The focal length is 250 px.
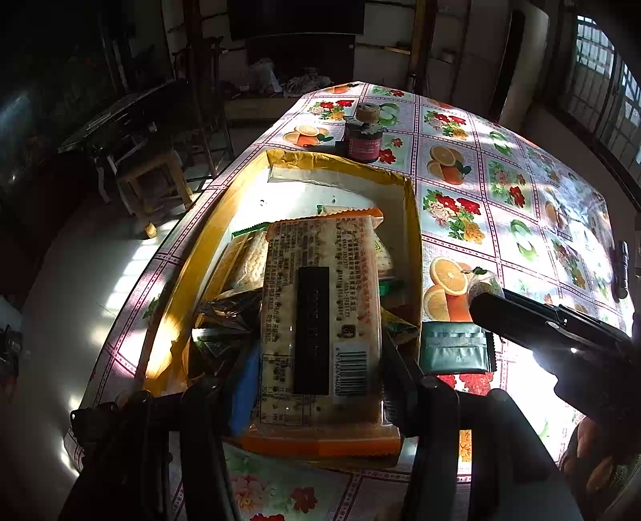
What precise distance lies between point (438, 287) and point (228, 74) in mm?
2874

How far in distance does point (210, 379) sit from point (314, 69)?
260.5 cm

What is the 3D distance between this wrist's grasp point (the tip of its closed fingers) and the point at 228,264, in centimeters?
11.5

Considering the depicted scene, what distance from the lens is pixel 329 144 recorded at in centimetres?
38.1

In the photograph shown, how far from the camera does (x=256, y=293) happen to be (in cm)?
15.7

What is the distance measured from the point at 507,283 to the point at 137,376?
40.9 cm

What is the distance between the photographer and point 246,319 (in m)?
0.146

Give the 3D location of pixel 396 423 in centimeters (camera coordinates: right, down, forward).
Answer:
(2.7, 5.4, 7.2)

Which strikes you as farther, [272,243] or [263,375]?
[272,243]

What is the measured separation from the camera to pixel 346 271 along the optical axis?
0.382 ft

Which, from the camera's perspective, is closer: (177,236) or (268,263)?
(268,263)

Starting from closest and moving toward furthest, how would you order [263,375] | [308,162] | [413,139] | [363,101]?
[263,375] < [308,162] < [413,139] < [363,101]

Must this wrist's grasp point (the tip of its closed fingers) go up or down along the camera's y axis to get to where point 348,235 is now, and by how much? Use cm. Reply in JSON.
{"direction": "up", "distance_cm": 5.3}

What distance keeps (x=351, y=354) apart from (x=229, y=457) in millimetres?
148

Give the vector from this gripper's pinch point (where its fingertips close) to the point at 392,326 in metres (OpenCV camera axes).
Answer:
(0.053, 0.006, 0.040)

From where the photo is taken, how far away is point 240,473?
136 millimetres

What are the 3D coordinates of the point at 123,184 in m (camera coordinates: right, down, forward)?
(-1.113, -0.486, 1.001)

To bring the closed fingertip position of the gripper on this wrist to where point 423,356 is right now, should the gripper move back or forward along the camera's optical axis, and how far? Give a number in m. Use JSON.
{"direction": "forward", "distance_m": 0.056}

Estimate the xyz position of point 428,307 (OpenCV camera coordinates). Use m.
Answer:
(0.105, 0.036, 0.220)

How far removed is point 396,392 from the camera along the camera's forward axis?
3.09 inches

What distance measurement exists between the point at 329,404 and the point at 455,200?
33.1 cm

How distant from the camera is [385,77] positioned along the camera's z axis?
5.522 feet

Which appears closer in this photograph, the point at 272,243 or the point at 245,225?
the point at 272,243

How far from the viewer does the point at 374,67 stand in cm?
163.7

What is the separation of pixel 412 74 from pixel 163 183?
2143mm

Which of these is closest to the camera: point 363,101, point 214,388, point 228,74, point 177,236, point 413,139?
point 214,388

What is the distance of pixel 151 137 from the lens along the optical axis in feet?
3.913
